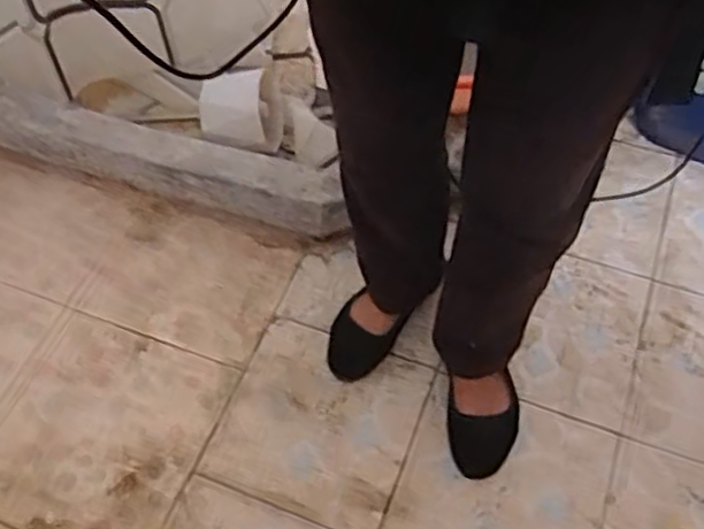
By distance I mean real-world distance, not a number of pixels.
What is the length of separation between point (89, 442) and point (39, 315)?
22.7 centimetres

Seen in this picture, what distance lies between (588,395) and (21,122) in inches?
38.11

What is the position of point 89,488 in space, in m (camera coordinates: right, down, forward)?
(-0.338, 0.287, 0.966)

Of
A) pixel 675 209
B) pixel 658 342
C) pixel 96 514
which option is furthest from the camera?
pixel 675 209

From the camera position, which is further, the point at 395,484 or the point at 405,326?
the point at 405,326

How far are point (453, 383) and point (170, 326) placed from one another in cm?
41.8

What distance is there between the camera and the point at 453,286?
0.848m

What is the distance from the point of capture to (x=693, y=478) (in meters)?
0.943

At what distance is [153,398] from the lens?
3.372 feet

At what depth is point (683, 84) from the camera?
54.0cm

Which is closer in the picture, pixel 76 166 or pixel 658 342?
pixel 658 342

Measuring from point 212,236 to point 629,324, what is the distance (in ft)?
2.080

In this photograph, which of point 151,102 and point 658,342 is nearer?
point 658,342

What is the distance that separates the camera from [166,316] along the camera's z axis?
1103 millimetres

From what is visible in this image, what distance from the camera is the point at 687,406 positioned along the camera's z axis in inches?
39.11

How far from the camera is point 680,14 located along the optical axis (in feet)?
1.708

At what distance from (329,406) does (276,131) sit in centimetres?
48.7

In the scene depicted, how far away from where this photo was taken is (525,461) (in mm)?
961

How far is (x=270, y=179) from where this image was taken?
1.126m

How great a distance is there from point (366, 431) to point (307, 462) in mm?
86

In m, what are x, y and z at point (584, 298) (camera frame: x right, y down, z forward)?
(0.336, 0.049, 1.085)

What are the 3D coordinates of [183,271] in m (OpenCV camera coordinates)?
(-0.257, 0.011, 1.142)

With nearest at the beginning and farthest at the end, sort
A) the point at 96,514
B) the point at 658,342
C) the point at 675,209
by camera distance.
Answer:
the point at 96,514 < the point at 658,342 < the point at 675,209
